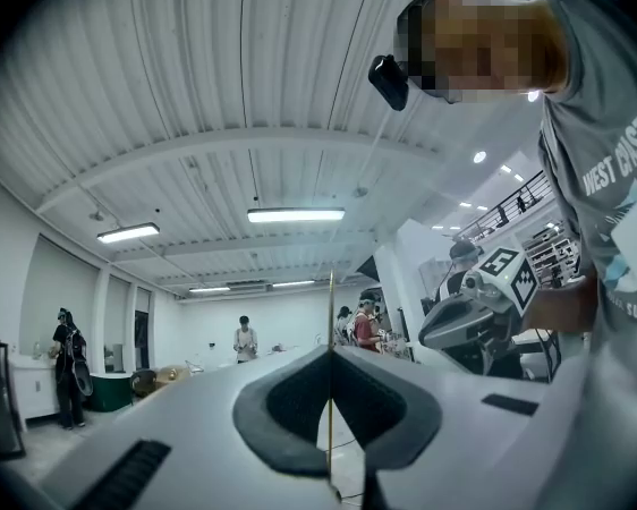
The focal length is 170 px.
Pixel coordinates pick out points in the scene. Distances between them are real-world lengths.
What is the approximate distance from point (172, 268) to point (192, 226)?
202.8 cm

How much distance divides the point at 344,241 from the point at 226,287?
347.6 cm

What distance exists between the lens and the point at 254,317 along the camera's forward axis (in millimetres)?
4849

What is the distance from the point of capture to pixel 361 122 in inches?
53.51

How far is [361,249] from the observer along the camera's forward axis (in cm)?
396.5

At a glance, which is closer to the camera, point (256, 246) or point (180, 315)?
point (256, 246)

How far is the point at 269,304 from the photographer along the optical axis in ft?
16.559

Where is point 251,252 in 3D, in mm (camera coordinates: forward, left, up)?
(3406, 1375, 67)

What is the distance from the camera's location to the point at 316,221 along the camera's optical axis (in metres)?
2.795

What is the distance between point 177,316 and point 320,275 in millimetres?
4661

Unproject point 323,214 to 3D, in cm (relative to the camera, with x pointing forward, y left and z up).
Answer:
(208.3, -6.0, 49.5)

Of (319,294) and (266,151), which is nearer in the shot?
(266,151)

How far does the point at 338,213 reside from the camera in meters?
2.108

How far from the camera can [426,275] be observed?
361.1 centimetres

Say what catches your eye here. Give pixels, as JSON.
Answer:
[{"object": "thin gold spoon", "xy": [331, 319]}]

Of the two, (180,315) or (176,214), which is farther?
(180,315)

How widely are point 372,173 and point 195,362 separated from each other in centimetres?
644.4

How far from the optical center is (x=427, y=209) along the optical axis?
8.436 feet
